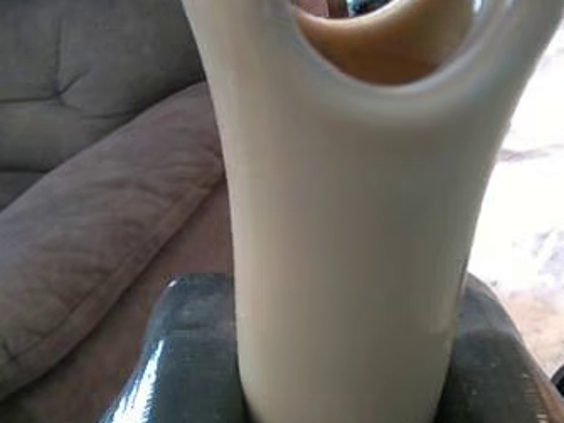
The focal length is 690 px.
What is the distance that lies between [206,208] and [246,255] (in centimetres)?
84.3

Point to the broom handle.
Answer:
(342, 194)

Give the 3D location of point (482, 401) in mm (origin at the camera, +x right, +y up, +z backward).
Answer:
(19, -18, -64)

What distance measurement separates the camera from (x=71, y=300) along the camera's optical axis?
26.60 inches

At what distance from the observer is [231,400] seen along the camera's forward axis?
0.063 metres

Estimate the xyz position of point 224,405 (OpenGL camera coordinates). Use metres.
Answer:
(-0.005, -0.018, -0.062)

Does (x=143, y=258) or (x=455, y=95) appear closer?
(x=455, y=95)

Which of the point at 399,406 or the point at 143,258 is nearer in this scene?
the point at 399,406

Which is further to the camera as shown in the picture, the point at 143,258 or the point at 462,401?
the point at 143,258

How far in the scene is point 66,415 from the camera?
0.679 meters

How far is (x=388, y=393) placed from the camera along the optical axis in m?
0.059

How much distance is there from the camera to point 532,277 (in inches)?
53.17

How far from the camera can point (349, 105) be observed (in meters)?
0.065

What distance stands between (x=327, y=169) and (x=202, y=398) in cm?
2.5

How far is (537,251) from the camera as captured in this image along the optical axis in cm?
141.7

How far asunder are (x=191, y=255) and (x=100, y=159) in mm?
174

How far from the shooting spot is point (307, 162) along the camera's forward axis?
67 millimetres
